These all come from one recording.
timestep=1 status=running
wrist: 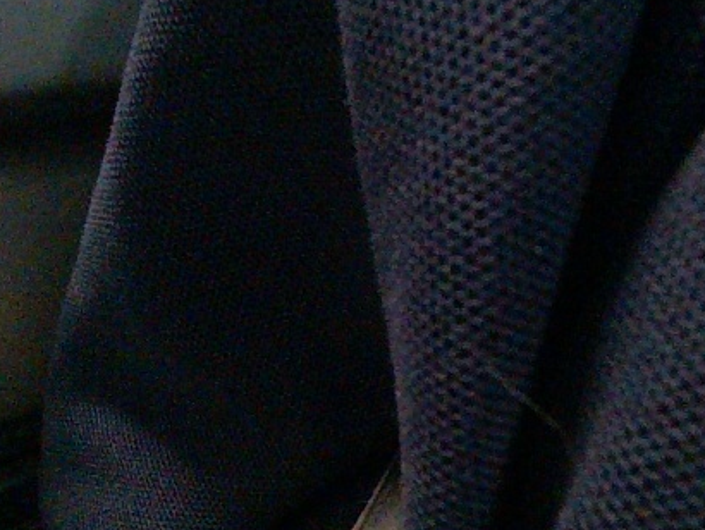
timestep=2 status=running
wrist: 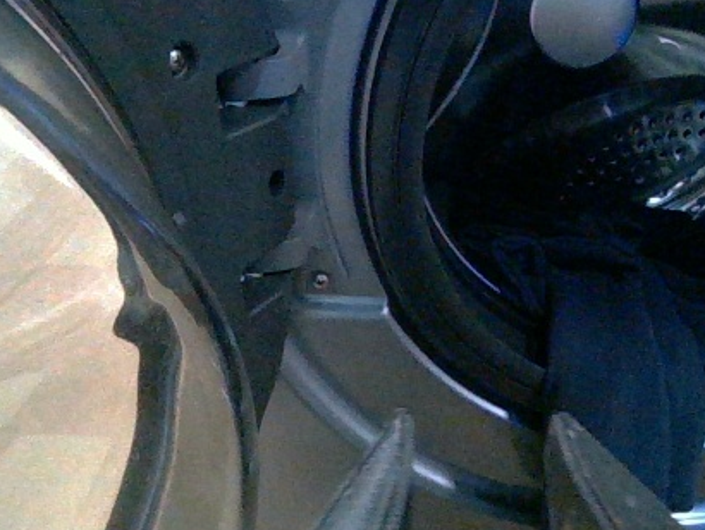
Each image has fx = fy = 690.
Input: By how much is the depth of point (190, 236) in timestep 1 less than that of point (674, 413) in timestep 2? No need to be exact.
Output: 33cm.
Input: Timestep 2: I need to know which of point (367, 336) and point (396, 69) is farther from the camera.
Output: Point (367, 336).
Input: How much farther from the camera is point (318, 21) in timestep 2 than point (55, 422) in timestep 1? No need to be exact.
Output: 20cm.
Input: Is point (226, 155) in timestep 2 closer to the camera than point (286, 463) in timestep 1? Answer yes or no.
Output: No.
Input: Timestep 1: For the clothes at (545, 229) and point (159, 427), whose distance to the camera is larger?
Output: Point (159, 427).
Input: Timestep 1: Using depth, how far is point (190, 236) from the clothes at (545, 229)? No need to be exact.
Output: About 4cm.
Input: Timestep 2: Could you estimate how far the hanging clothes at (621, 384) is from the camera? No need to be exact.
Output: About 41cm.
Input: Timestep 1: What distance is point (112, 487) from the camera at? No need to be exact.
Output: About 9cm.
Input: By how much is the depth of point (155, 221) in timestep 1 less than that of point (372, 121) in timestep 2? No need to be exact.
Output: 25cm.
